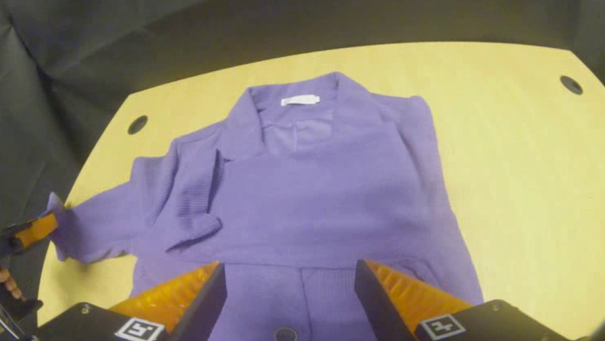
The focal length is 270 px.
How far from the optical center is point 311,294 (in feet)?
0.684

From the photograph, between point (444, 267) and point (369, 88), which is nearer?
point (444, 267)

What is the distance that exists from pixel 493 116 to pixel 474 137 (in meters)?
0.061

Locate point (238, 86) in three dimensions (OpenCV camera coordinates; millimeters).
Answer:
(-124, -182, 470)

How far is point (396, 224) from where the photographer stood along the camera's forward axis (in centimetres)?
22.0

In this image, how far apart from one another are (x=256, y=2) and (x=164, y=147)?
33.7 centimetres

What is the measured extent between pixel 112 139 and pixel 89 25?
33.3 cm

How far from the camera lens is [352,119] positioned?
31.1 centimetres

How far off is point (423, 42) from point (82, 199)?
76.9 cm

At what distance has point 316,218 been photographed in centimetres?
25.1

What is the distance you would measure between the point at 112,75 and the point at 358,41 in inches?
25.28

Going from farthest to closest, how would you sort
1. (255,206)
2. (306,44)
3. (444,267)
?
(306,44)
(255,206)
(444,267)

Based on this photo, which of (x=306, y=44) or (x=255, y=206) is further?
(x=306, y=44)

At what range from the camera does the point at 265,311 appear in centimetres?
20.3

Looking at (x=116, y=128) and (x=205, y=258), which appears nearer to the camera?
(x=205, y=258)

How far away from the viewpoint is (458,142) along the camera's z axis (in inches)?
10.73

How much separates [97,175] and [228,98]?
33.8 centimetres

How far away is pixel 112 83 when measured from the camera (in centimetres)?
57.0

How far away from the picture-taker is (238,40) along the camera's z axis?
45.4cm

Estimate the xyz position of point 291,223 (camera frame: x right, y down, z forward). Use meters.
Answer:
(-0.010, 0.061, 0.258)

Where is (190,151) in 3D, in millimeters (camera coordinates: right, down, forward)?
(-173, -32, 378)

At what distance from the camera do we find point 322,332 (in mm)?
183

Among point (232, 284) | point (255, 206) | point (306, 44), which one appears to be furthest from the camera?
point (306, 44)
